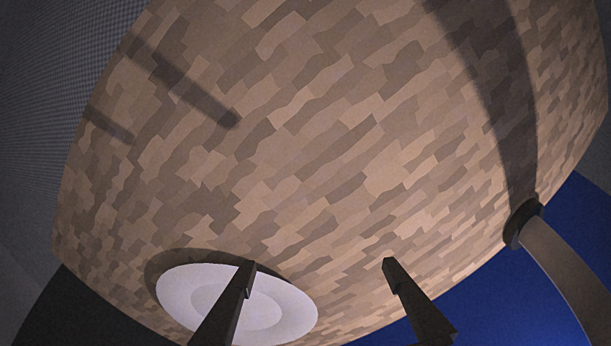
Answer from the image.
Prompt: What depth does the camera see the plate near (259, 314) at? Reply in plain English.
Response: The camera is 28.3 cm from the plate near (259, 314).

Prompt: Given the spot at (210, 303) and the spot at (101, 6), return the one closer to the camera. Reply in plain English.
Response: It looks like the spot at (210, 303) is nearer.

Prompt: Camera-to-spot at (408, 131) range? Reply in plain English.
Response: About 18.3 cm.

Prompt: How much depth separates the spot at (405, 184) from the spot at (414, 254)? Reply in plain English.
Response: 4.6 cm behind.

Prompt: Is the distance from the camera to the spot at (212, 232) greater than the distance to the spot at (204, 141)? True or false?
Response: True.

